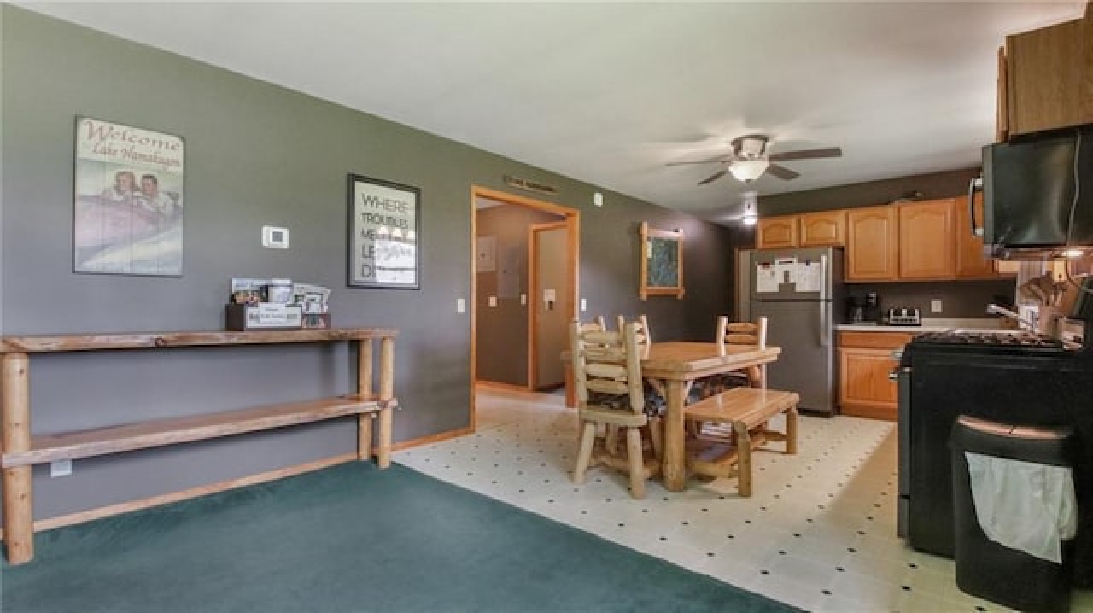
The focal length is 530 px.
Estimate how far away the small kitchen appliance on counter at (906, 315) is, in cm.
514.1
